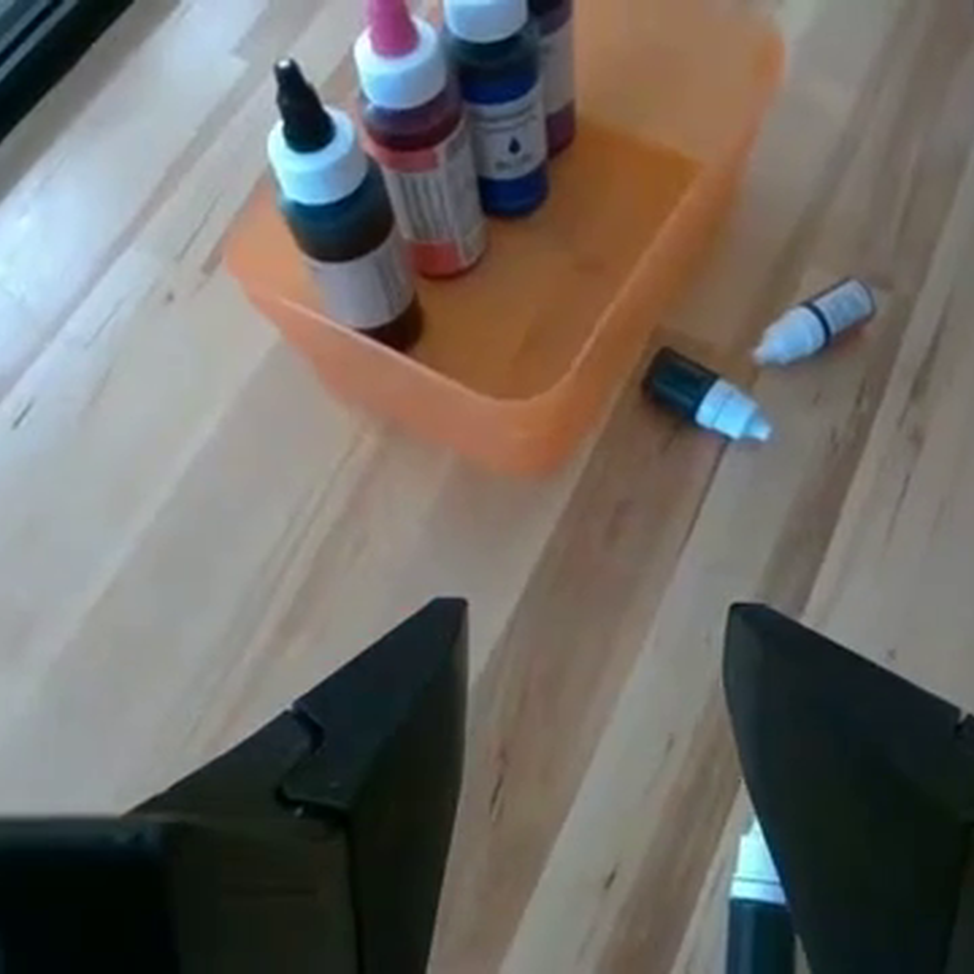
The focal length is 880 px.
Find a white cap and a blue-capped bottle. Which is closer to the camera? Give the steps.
White cap: at (323, 174), depth ~ 25.8 cm
Blue-capped bottle: at (499, 58), depth ~ 29.7 cm
Depths: 25.8 < 29.7
Closer to the camera: white cap
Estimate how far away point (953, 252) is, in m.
0.349
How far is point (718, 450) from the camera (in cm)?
31.9
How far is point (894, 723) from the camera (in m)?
0.074
